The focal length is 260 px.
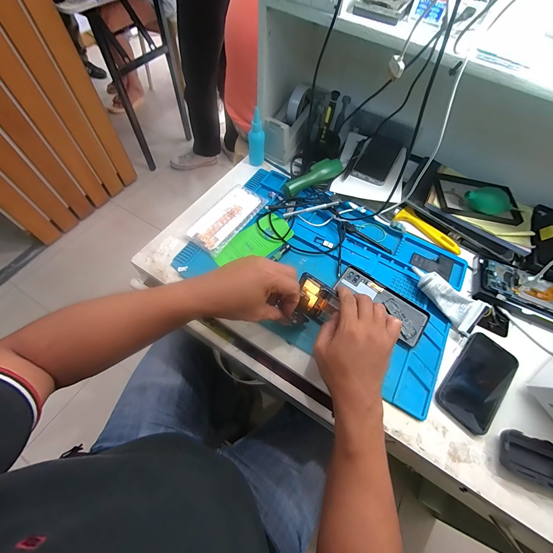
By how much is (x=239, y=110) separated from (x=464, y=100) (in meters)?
0.74

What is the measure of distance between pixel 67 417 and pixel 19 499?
3.770 feet

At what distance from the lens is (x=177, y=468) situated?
1.038 ft

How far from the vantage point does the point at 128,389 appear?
0.55m

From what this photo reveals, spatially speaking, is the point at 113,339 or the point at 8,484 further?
the point at 113,339

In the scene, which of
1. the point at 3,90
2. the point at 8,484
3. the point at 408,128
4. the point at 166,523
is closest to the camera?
the point at 8,484

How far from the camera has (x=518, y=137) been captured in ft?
1.90

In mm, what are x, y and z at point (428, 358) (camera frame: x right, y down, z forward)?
(243, 132, 421)

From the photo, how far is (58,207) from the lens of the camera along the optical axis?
1321 mm

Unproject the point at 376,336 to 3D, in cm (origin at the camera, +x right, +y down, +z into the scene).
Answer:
(12.9, 7.7, 33.9)

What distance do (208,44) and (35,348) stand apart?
1402 millimetres

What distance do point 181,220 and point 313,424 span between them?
1.650 ft

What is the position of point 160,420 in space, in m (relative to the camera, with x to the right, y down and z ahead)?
(-0.217, 0.269, 0.493)

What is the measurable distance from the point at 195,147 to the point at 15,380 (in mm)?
1605

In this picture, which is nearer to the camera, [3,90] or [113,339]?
[113,339]

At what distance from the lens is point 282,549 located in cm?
42.4

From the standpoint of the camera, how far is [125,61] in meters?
1.22

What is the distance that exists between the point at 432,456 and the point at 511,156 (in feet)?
2.16

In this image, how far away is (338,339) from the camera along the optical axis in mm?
335

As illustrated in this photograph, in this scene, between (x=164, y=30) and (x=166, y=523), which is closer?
(x=166, y=523)

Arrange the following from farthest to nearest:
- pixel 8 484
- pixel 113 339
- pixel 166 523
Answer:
pixel 113 339, pixel 166 523, pixel 8 484

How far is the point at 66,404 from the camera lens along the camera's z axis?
1052 mm

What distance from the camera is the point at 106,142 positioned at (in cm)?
131.5
